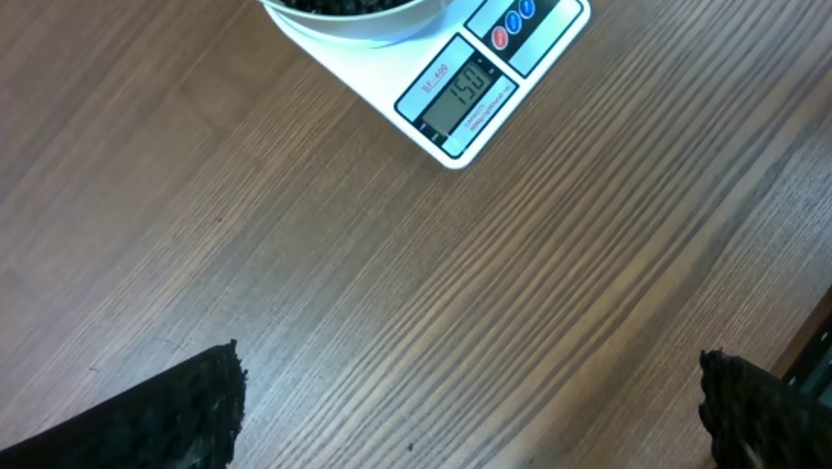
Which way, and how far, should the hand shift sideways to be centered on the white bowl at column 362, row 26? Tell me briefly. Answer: 2.5 inches left to line up with the white bowl at column 362, row 26.
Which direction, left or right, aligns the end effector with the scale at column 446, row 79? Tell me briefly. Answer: Should be left.
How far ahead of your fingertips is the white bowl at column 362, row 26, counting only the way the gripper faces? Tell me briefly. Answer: 8.1 inches along the approach axis.
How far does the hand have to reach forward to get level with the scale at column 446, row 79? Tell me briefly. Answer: Around 10.1 inches to go.
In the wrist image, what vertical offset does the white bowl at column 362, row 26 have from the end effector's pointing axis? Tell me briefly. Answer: Estimate: 1.6 inches up.
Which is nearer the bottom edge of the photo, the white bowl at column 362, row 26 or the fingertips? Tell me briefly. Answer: The fingertips are nearer the bottom of the photo than the white bowl at column 362, row 26.
